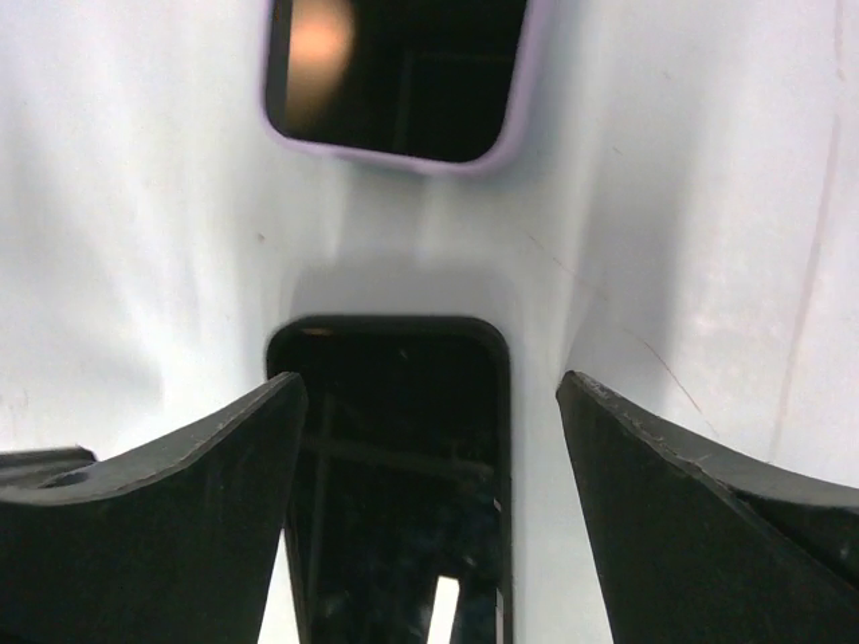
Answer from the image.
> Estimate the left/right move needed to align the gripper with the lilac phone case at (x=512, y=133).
Right 2cm
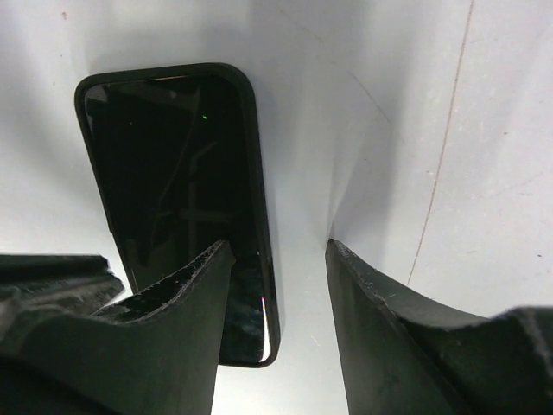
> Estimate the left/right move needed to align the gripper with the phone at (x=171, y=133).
Left 4cm
